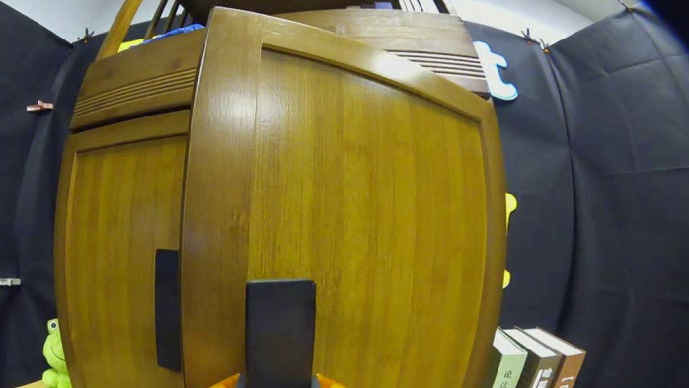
the camera and the spot at <251, 134> more than 9 cm apart?
(A) Yes (B) No
A
the camera and the spot at <120, 271> more than 41 cm apart?
(A) No (B) Yes
A
the camera and the spot at <188, 237> more than 6.8 cm apart?
(A) No (B) Yes
B
the camera and the spot at <339, 326> more than 8 cm apart?
(A) Yes (B) No
A
the camera and the spot at <324, 321> more than 10 cm apart?
(A) No (B) Yes
B
the camera and the spot at <209, 309> more than 30 cm apart?
(A) Yes (B) No
B
For the log: distance between the spot at <324, 321> and the spot at <120, 271>?
(A) 28.9 cm (B) 57.2 cm (C) 7.4 cm (D) 14.6 cm
A
What's the spatial distance between the spot at <77, 41> and the spot at <339, 326>?
(A) 19.4 cm (B) 38.9 cm (C) 156.6 cm (D) 78.1 cm
C
